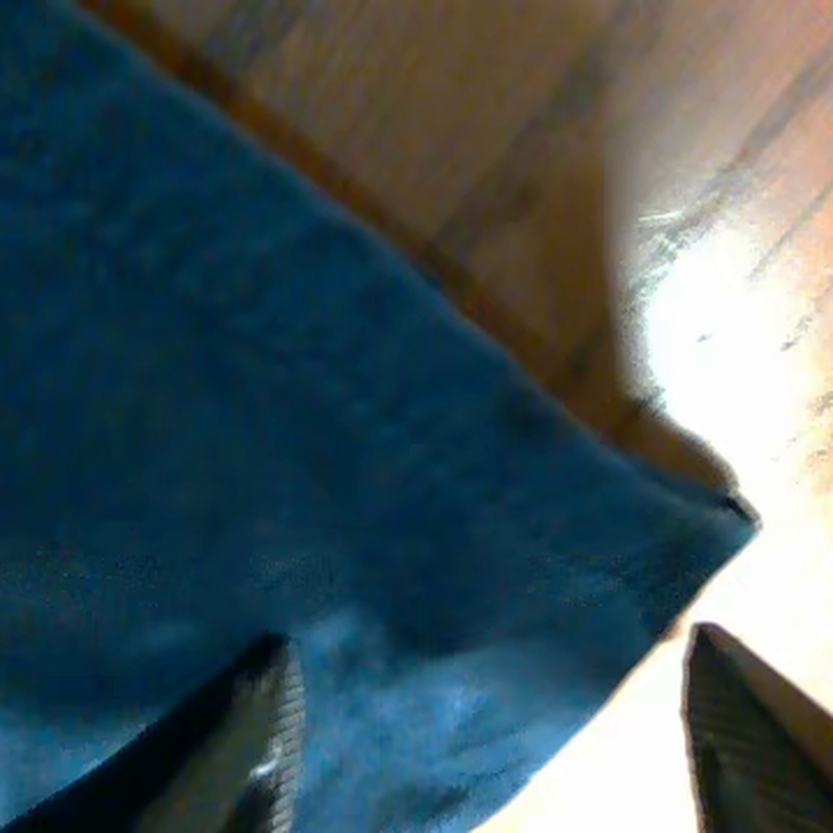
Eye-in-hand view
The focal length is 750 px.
How far must the arm move sideways so the gripper is aligned with the fabric located at (x=149, y=436)?
3.2 centimetres left
What's the z-distance of the fabric located at (x=149, y=436) from the camera?
around 7.2 centimetres
Wrist camera view: which way, up or down, to aim the gripper at the fabric located at (x=149, y=436)?
up
